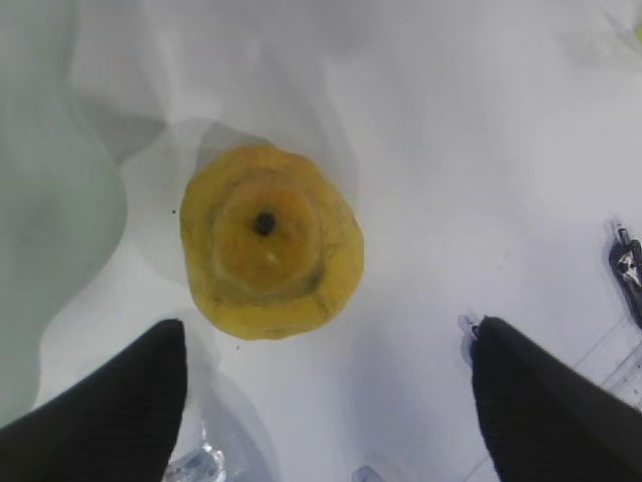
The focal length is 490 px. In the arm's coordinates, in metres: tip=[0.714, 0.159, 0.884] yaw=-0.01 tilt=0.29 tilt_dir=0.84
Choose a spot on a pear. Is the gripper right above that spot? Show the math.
Pear: at (272, 242)
Spot straight below the gripper: (304, 301)
Error right in the picture ≈ -0.012 m
Error up in the picture ≈ 0.024 m
Picture right, in the arm's axes = (cos(yaw), sin(yaw)) = (cos(-0.01), sin(-0.01)) = (1.000, -0.010)
Picture up, in the arm's axes = (-sin(yaw), cos(yaw)) = (0.010, 1.000)
Move = error right × picture right + error up × picture up = -0.012 × (1.000, -0.010) + 0.024 × (0.010, 1.000) = (-0.012, 0.024) m
New position = tip + move = (0.714, 0.159) + (-0.012, 0.024) = (0.702, 0.183) m
Length of the move = √((-0.012)² + 0.024²) = 0.027 m
Lined up (within 0.02 m)? 0.027 ≥ 0.02, so no
